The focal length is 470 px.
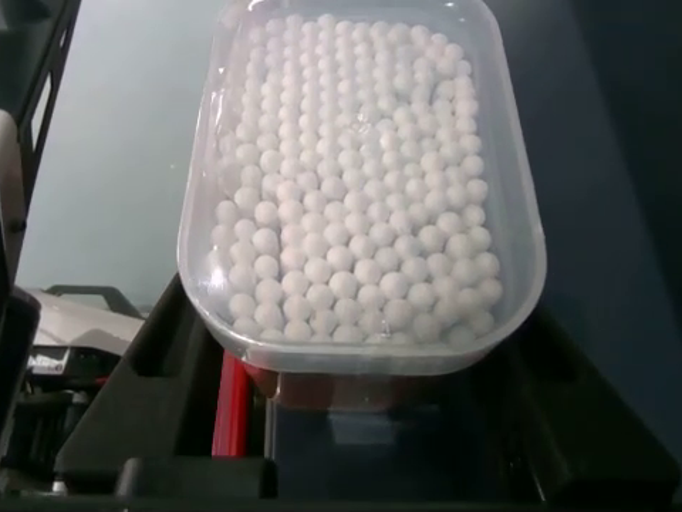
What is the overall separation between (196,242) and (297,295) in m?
0.021

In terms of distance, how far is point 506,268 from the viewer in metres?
0.088

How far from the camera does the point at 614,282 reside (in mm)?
172

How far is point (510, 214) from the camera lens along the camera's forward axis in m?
0.091

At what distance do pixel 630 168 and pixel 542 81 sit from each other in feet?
0.174

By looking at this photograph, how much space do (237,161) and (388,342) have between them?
0.145 ft

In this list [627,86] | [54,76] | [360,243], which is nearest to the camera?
[360,243]

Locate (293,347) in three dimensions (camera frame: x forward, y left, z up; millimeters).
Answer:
(78, 8, -15)

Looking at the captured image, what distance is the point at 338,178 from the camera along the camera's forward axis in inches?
3.52

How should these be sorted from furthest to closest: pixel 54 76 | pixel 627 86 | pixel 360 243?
pixel 54 76 > pixel 627 86 > pixel 360 243

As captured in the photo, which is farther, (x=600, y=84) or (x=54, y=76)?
(x=54, y=76)

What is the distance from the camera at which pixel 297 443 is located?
0.139 metres

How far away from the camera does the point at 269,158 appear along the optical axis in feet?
0.297

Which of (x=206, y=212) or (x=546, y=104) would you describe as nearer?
(x=206, y=212)

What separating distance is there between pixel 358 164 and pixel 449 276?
0.090 ft

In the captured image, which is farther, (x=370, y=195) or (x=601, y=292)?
(x=601, y=292)

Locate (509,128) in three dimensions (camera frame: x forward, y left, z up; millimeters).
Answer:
(96, -33, 25)

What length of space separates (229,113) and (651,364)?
6.04 inches

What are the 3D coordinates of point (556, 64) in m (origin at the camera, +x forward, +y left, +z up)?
(0.218, -0.096, 0.086)

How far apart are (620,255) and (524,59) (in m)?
0.100

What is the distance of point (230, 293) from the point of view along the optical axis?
80 millimetres

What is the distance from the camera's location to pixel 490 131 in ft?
0.320

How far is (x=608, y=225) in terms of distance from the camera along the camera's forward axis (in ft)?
0.596
